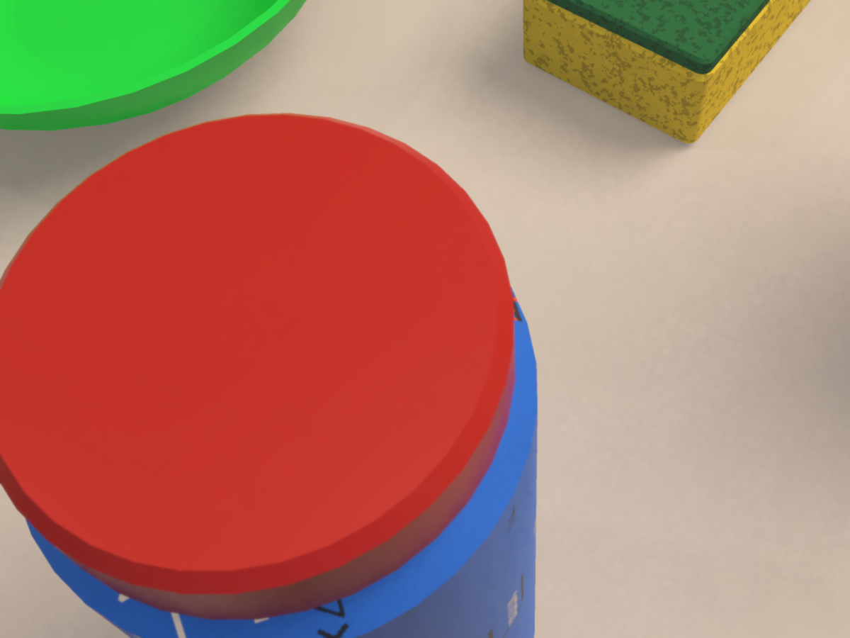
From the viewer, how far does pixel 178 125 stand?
350mm

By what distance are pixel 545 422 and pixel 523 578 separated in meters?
0.107

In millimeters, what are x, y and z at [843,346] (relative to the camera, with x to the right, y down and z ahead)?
(112, 7, 292)

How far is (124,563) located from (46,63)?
0.283m

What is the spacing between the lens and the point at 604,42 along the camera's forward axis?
12.48 inches

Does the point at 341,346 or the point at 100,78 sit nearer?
the point at 341,346

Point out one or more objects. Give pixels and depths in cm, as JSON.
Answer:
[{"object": "jar", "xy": [273, 391], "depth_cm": 12.9}]

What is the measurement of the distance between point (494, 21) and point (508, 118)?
0.136ft

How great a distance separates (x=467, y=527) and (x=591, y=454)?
0.497ft

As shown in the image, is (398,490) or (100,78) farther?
(100,78)

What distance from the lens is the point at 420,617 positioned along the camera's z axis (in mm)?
140

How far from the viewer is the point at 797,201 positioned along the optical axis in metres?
0.316

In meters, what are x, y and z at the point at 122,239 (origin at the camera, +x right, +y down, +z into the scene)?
(-0.039, -0.010, 0.141)

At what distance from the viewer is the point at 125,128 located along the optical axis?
352 millimetres

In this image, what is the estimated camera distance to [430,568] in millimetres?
135

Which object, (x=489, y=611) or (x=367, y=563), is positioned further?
(x=489, y=611)

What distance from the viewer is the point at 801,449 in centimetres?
27.9

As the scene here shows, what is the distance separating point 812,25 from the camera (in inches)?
13.73
